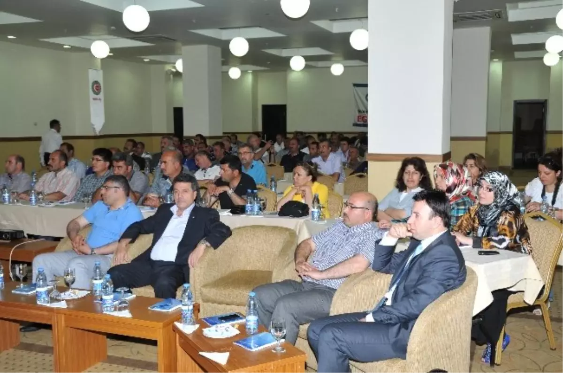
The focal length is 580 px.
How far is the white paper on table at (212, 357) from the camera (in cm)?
259.2
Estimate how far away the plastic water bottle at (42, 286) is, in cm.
356.1
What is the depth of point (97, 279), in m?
3.648
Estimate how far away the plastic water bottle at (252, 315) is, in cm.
291.2
